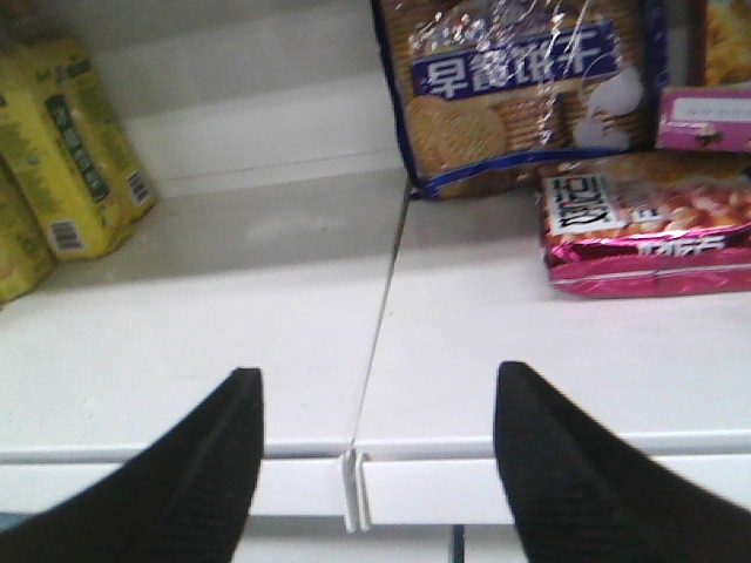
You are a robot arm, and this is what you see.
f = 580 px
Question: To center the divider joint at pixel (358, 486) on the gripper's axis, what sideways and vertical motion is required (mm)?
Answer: To center the divider joint at pixel (358, 486) on the tool axis, the gripper moves 7 mm to the left and 110 mm down.

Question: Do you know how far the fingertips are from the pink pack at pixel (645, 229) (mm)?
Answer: About 212 mm from the pink pack at pixel (645, 229).

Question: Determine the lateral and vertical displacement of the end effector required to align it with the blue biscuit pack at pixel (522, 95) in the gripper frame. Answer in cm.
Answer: To line the gripper up with the blue biscuit pack at pixel (522, 95) in its own frame, it should move 10.7 cm to the right and 3.6 cm up.

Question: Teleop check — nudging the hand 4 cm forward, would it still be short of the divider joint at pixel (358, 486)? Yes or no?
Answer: Yes.

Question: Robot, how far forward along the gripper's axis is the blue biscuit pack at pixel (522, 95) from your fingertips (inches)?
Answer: That'd be 12.6 in.

